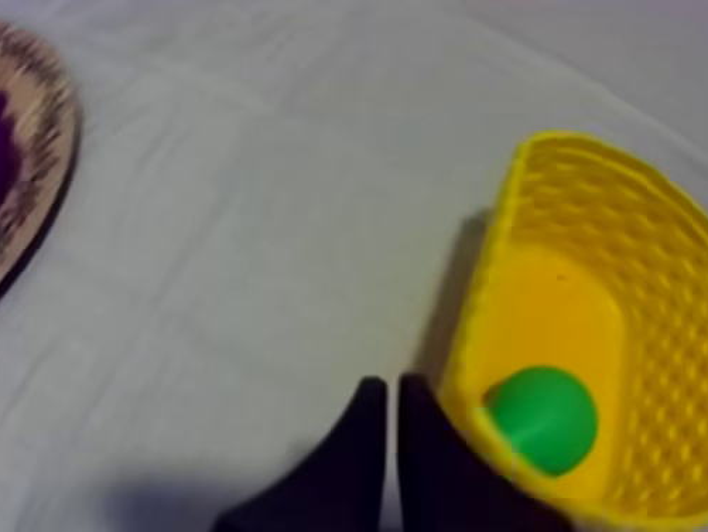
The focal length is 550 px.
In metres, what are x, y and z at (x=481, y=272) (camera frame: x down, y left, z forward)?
(0.003, -0.056, 0.237)

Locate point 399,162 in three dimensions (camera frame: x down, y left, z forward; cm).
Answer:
(-7.2, -3.1, 37.9)

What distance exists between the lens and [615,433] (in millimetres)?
313

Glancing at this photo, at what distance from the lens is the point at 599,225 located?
1.121ft

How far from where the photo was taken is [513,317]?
0.341 meters

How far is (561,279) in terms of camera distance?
364mm

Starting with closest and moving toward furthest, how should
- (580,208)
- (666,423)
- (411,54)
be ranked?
1. (666,423)
2. (580,208)
3. (411,54)

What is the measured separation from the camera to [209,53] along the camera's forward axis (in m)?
0.386

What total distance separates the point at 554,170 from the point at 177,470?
268 millimetres

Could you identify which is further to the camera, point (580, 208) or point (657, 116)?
point (657, 116)

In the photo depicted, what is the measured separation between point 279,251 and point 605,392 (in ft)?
0.753

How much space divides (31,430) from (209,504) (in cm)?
10.0

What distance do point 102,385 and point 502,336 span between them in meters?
0.236

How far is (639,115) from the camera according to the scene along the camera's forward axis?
48.3 cm

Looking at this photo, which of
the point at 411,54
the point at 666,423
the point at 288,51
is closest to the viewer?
the point at 666,423

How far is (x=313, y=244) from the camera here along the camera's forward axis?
33.2cm

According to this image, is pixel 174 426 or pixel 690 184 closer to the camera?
pixel 174 426

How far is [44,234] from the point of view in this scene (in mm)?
288

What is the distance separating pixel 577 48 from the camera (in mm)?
467

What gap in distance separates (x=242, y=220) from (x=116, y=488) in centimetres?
17.1

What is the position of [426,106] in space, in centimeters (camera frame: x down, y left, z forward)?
(-12.4, -5.5, 41.2)

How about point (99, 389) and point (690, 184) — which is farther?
point (690, 184)

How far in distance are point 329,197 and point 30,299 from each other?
0.641 feet
